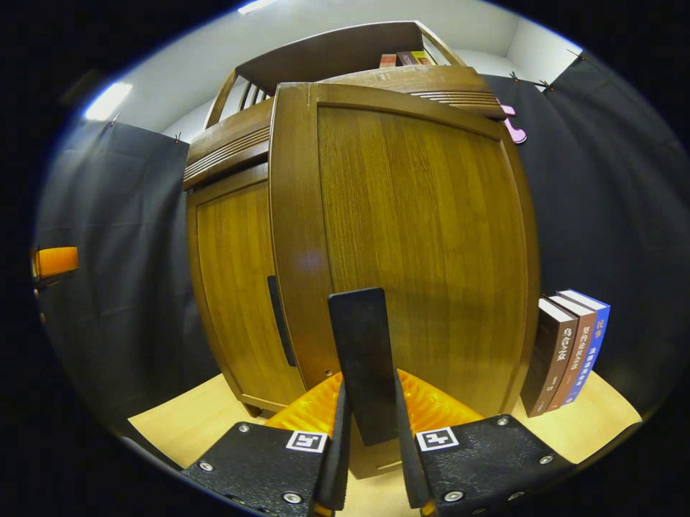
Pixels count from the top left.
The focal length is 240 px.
The extra depth of the point at (365, 253) over the point at (341, 406) is 7.9 cm.
From the lens, the point at (543, 347) is about 28.9 cm away.
In this image, the depth of the point at (384, 92) is roughly 17.0 cm.
The image puts the point at (332, 428) at a depth of 7.7 cm.
When the point at (414, 150) and the point at (219, 339) are compared by camera distance, the farther is the point at (219, 339).
